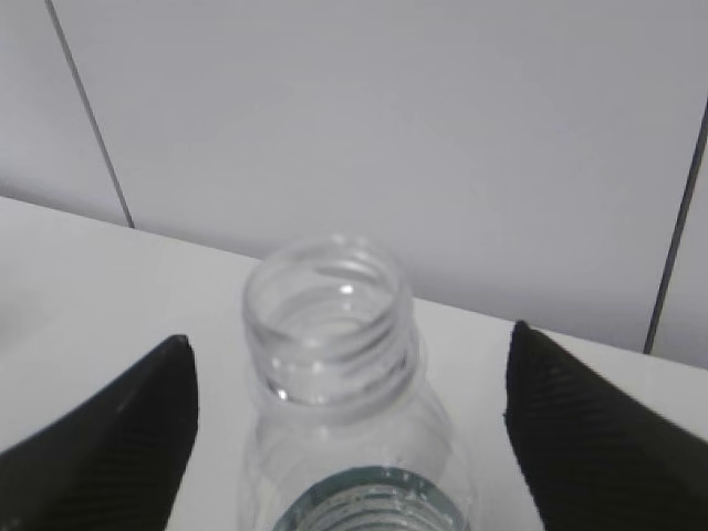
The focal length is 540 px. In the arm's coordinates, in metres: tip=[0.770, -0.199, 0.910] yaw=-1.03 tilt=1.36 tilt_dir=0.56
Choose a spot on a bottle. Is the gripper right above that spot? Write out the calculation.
Bottle: pixel (352, 448)
Going straight down, the gripper lands at: (371, 528)
Offset right in the picture ~ -0.011 m
Offset up in the picture ~ 0.075 m
Picture right, in the arm's axes = (cos(yaw), sin(yaw)) = (cos(-1.03), sin(-1.03)) = (0.515, -0.857)
Picture up, in the arm's axes = (-sin(yaw), cos(yaw)) = (0.857, 0.515)
Move = offset right * picture right + offset up * picture up = -0.011 * (0.515, -0.857) + 0.075 * (0.857, 0.515) = (0.059, 0.048) m
New position = tip + move = (0.770, -0.199) + (0.059, 0.048) = (0.829, -0.151) m
Distance to move = sqrt(0.059**2 + 0.048**2) = 0.076 m
Lined up (within 0.02 m)? 0.076 >= 0.02, so no
